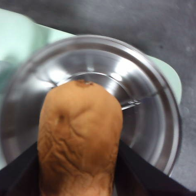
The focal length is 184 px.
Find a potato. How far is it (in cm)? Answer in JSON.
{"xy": [80, 134], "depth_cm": 7.8}
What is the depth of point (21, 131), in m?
0.177
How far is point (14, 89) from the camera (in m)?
0.163
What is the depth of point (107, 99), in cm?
8.6
